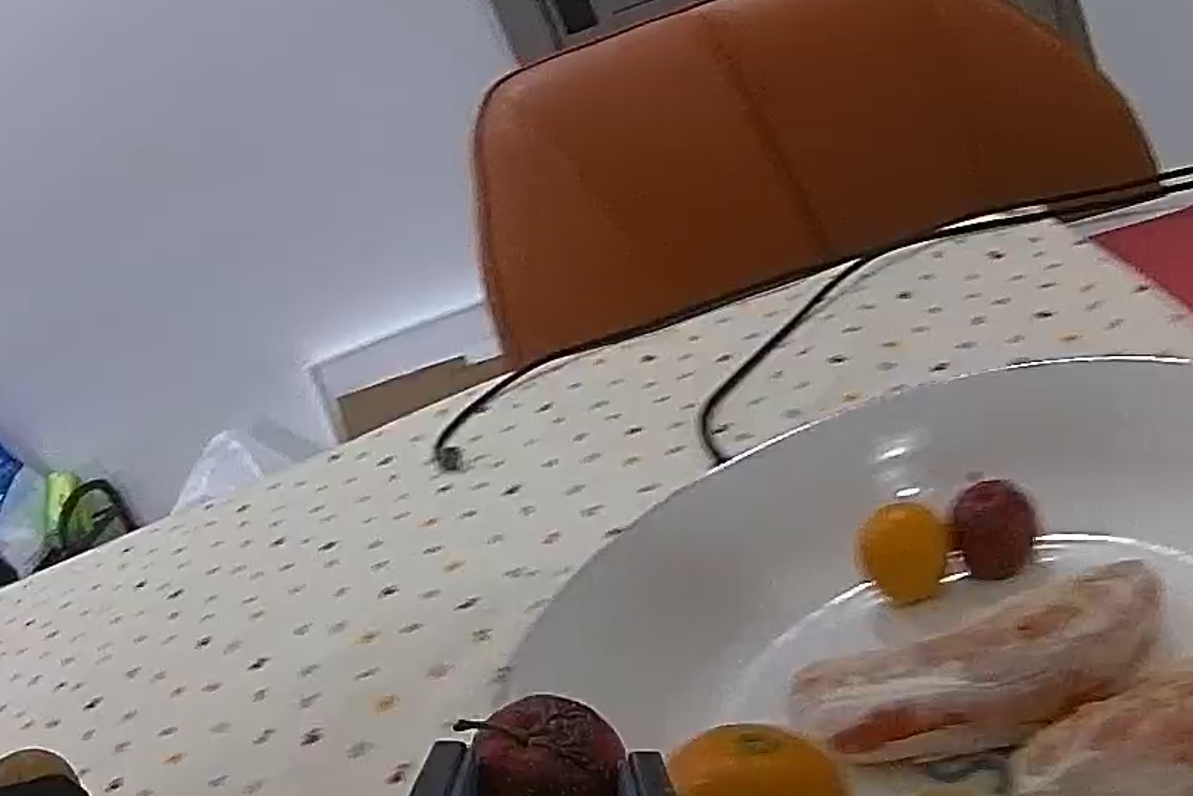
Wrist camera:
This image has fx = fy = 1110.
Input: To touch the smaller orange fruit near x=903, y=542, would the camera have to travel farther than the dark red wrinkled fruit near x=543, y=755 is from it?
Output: yes
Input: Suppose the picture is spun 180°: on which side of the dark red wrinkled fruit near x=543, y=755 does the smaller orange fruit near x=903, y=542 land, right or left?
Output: left
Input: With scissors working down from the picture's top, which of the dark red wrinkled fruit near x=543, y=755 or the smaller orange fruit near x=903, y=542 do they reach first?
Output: the smaller orange fruit
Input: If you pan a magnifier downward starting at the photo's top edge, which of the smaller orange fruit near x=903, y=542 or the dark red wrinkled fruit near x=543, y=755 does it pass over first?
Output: the smaller orange fruit
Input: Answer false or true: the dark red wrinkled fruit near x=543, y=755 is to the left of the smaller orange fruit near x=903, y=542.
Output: true
